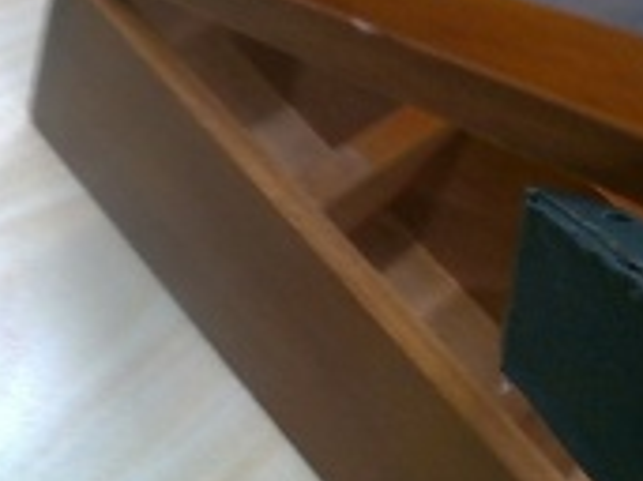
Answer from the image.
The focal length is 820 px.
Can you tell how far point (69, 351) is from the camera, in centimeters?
Approximately 16.8 centimeters.

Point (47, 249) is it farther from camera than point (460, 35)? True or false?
true

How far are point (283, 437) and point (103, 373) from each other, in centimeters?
It comes to 4.1 centimeters.

